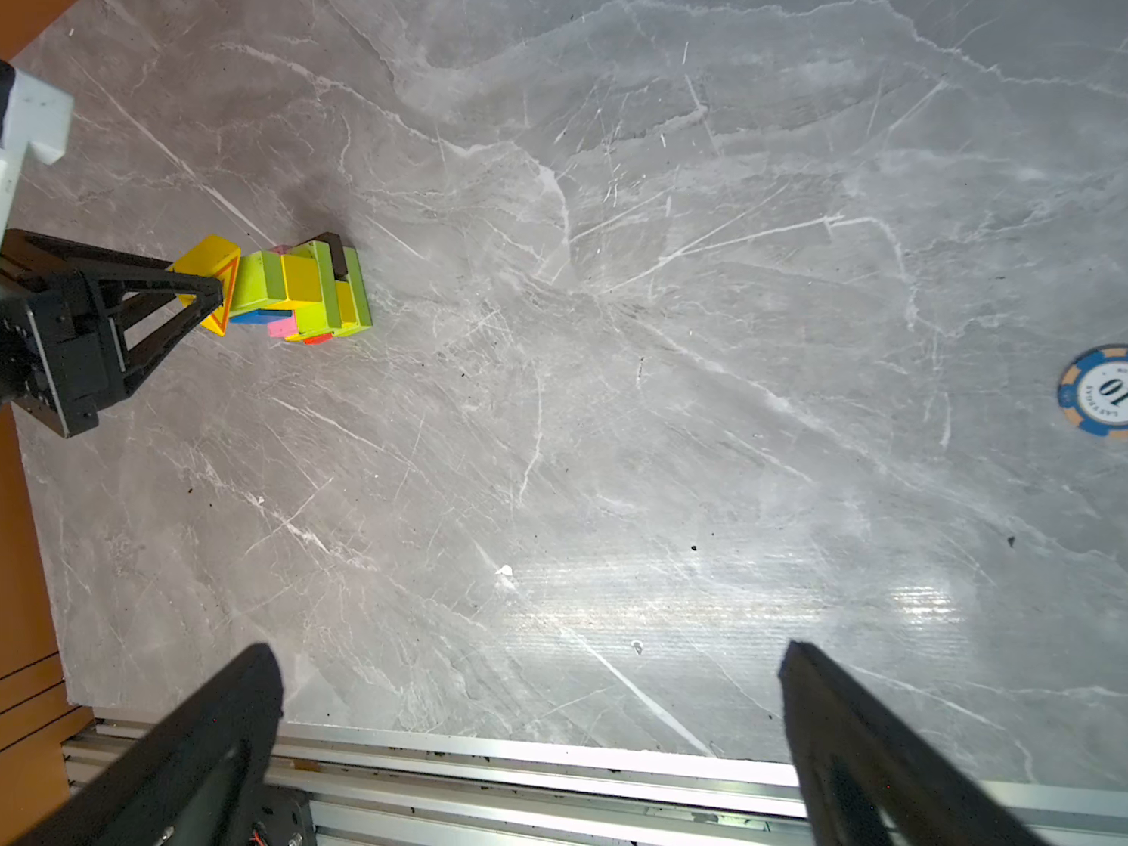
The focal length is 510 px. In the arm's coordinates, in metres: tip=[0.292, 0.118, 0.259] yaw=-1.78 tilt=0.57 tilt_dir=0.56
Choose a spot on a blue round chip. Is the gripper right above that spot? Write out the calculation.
Blue round chip: at (1117, 385)
Where the gripper would land: (683, 439)
Gap right in the image ≈ 0.197 m
Gap up in the image ≈ 0.038 m
Image right, in the arm's axes = (cos(yaw), sin(yaw)) = (cos(-1.78), sin(-1.78)) = (-0.208, -0.978)
Image up, in the arm's axes = (-sin(yaw), cos(yaw)) = (0.978, -0.208)
Move = gap right × image right + gap up × image up = 0.197 × (-0.208, -0.978) + 0.038 × (0.978, -0.208) = (-0.004, -0.201) m
Target = tip + move = (0.292, 0.118) + (-0.004, -0.201) = (0.288, -0.083) m
Length of the move = √((-0.004)² + (-0.201)²) = 0.201 m
Lined up (within 0.02 m)? 0.201 ≥ 0.02, so no
